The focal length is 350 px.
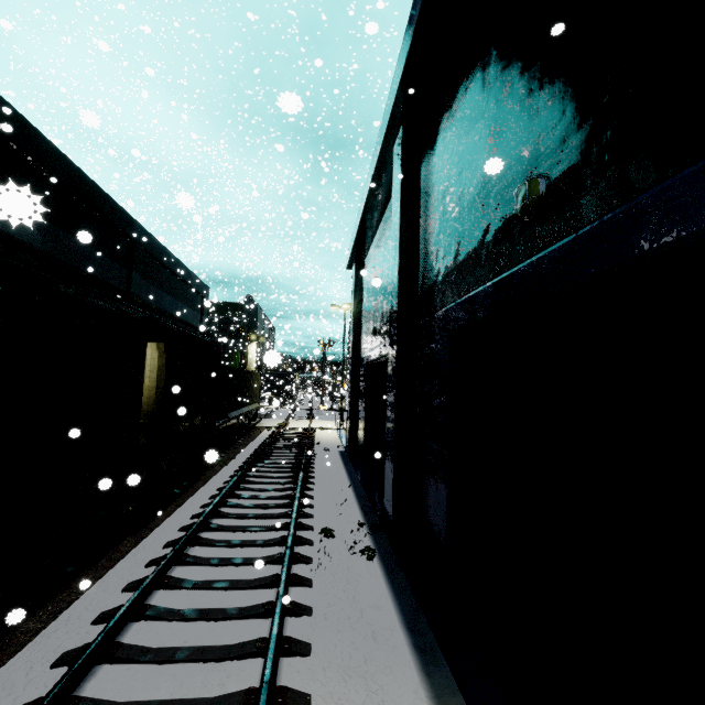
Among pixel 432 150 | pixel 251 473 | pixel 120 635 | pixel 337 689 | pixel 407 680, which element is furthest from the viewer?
pixel 251 473

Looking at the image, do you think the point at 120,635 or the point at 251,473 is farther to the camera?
the point at 251,473

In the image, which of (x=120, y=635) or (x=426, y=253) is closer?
(x=120, y=635)

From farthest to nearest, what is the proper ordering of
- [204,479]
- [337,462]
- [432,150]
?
[337,462], [204,479], [432,150]

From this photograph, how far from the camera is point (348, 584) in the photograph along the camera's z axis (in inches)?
246

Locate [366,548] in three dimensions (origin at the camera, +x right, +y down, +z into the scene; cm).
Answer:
(28, 402, 725)

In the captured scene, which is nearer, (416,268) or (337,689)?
(337,689)

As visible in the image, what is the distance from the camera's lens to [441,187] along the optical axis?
7137 mm

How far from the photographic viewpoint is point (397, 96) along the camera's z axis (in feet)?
26.0

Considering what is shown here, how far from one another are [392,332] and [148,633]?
692 cm

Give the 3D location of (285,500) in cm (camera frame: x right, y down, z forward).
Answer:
(-195, 433, 1031)

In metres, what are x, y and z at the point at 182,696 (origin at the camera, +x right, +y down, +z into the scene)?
(-1.84, 3.72, 3.81)

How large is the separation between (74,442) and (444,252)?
7401 mm

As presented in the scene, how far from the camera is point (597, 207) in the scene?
10.1ft

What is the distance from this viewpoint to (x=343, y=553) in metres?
7.40

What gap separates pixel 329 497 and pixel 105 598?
6.38 metres

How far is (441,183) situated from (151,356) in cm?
1302

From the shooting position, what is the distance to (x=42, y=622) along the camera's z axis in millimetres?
5008

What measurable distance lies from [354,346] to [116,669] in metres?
14.9

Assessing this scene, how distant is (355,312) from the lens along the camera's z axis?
18.4 metres

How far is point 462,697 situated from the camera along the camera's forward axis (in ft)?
13.3

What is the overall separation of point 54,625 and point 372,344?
1171 cm

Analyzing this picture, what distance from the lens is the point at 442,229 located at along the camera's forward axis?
6.96m
